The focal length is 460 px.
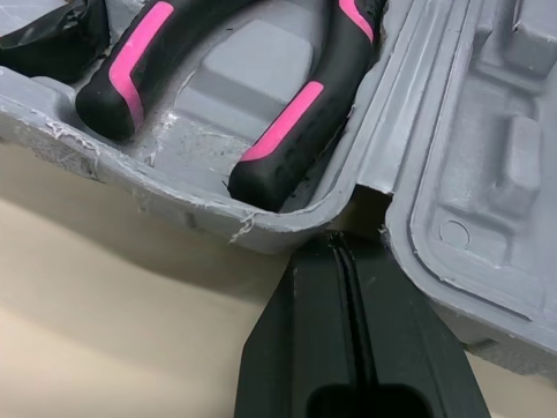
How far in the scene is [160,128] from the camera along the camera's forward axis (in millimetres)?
106

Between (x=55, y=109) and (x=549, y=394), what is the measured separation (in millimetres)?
115

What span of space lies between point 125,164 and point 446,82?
7.3cm

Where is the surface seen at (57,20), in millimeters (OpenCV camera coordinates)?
(-49, -42, 102)

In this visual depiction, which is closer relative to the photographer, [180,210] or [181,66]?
[180,210]

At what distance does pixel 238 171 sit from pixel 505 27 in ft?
0.329

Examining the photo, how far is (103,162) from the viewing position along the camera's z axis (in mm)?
84

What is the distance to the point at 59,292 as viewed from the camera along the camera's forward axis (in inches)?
3.54

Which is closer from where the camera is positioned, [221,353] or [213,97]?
[221,353]

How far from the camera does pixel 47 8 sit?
0.112m

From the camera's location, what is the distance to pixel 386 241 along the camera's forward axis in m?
0.083

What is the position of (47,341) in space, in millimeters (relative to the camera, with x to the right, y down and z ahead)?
(-43, 24, 85)

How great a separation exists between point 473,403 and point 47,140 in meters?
0.085

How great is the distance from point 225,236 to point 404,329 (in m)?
0.038

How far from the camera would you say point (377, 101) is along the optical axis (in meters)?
0.101

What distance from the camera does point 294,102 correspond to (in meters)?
0.097

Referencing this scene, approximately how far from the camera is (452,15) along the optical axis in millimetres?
117

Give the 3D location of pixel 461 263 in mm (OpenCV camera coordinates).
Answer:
(33, 10, 80)

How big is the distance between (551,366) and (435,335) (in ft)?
0.098

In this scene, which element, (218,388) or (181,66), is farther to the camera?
(181,66)

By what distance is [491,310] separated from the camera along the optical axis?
76 millimetres
